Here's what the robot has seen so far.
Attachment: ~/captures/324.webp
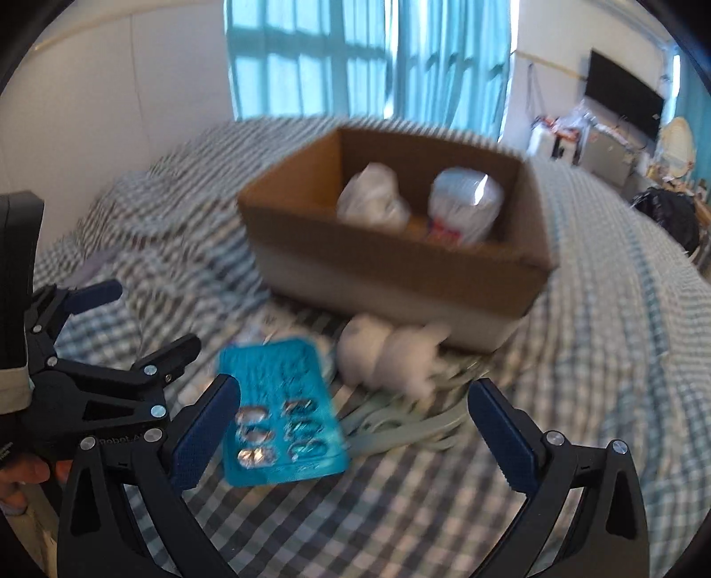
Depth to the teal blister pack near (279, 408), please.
14.7 cm.
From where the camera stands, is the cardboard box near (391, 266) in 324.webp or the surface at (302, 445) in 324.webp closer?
The surface at (302, 445) in 324.webp.
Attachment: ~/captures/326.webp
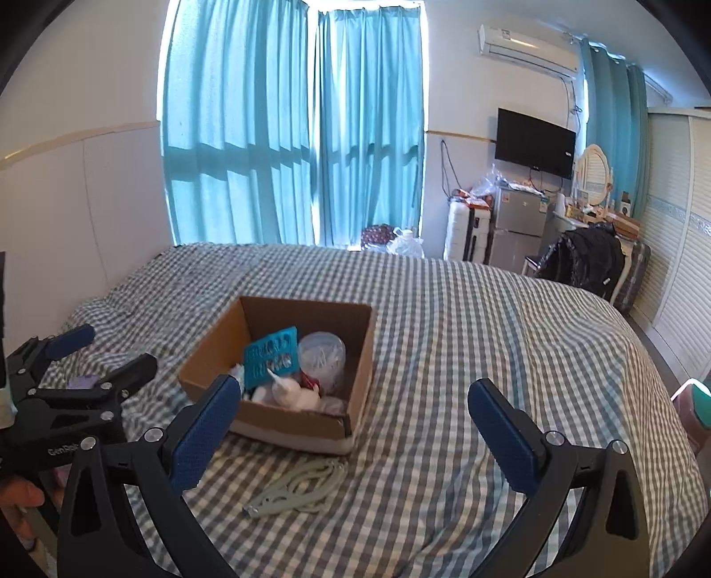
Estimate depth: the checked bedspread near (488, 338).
43.8 cm.
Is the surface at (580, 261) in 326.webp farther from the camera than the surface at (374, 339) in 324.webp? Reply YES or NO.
YES.
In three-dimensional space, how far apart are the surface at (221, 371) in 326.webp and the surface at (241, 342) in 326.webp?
7.0 cm.
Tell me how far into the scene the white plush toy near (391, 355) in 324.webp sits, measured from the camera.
16.8 cm.
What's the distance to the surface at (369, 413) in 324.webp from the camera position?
17.1 cm.
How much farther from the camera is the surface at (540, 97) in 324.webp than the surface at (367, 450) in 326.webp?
91.6 cm.
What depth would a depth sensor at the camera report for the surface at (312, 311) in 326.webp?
40.7 cm.
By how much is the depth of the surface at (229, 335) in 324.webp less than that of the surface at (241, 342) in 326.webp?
21.4 cm.
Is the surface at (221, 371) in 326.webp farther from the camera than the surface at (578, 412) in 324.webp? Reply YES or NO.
YES.
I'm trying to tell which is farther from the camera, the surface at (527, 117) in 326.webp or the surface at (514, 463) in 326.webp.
The surface at (527, 117) in 326.webp.
